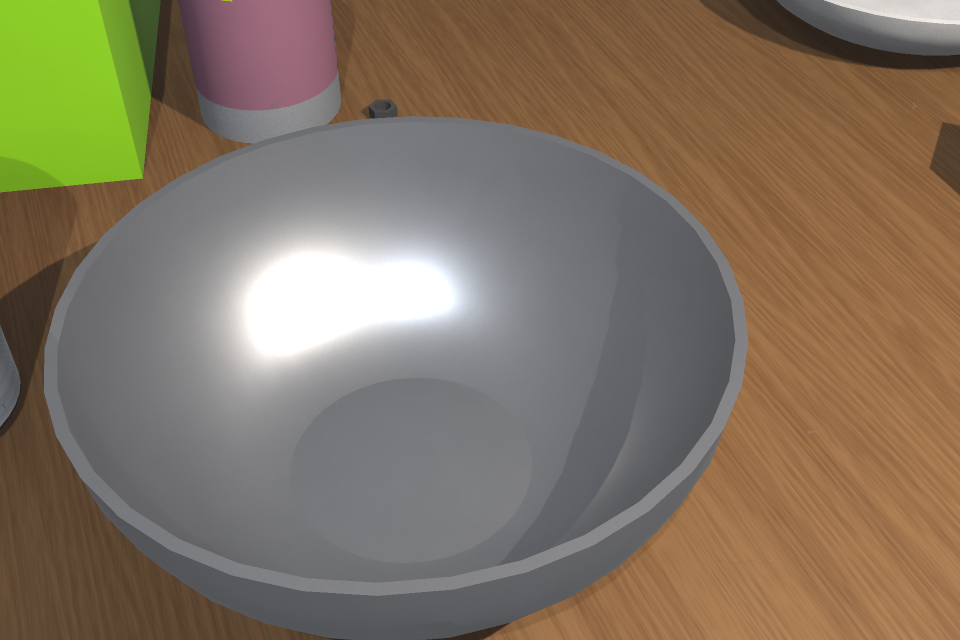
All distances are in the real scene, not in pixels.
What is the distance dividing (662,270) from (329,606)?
141mm

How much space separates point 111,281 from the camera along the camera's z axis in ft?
1.012

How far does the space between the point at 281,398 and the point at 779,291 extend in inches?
6.48

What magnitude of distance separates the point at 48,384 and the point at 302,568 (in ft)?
0.256

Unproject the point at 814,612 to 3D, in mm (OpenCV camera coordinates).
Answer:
(84, 73, 294)

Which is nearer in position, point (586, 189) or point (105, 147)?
point (586, 189)

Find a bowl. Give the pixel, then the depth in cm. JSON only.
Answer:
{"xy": [397, 373], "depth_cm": 35.3}

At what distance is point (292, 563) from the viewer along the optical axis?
300mm

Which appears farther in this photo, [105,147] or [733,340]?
[105,147]

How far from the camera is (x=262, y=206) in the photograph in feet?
1.135

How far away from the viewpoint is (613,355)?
334 millimetres

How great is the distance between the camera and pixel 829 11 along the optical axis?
46.2cm

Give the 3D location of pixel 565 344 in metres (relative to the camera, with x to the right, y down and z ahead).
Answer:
(0.025, 0.007, 0.346)

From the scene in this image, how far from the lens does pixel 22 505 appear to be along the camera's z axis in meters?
0.323

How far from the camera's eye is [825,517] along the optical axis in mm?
316

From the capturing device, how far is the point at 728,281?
29.2 centimetres

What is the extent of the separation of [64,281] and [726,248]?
0.224 m

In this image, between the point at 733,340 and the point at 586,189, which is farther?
the point at 586,189
